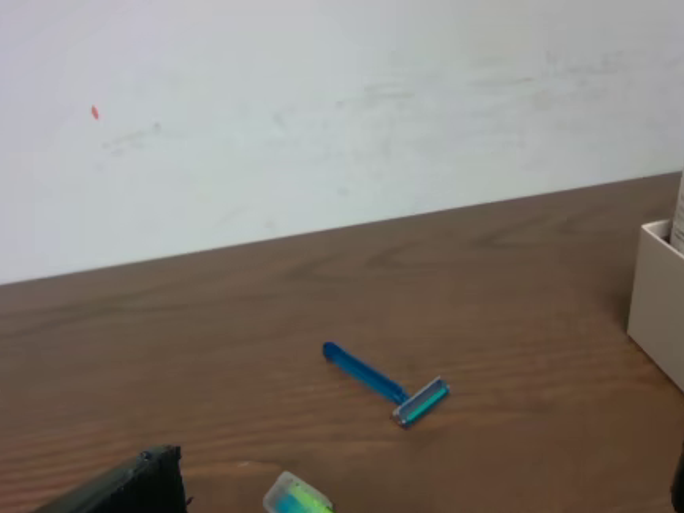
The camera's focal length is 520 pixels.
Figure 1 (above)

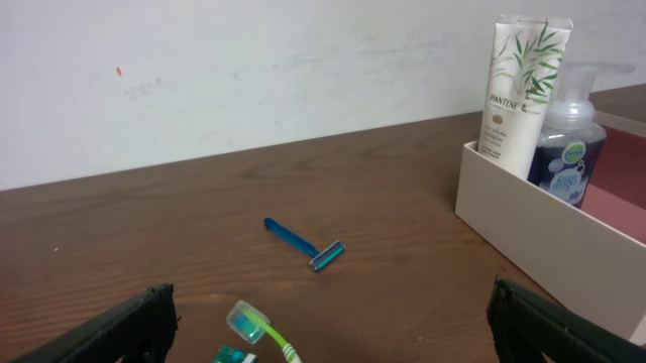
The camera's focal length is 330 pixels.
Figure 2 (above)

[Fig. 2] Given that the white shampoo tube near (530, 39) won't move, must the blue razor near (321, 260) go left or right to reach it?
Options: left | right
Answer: right
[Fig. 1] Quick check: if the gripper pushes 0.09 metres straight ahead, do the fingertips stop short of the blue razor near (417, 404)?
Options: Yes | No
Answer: Yes
